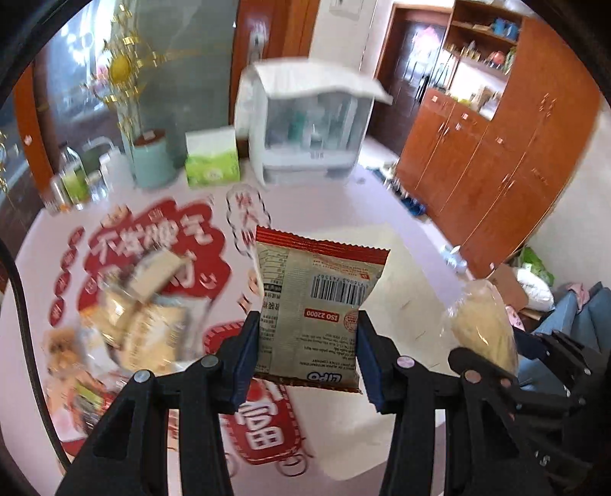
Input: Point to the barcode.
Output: (x=338, y=290)
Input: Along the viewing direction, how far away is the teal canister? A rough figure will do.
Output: 43 cm.
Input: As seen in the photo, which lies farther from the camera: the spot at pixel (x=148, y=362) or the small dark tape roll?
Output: Small dark tape roll not found.
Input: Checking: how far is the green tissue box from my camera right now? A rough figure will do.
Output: 48 cm.
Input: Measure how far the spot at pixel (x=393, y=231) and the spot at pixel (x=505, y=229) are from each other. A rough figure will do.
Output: 148 cm.
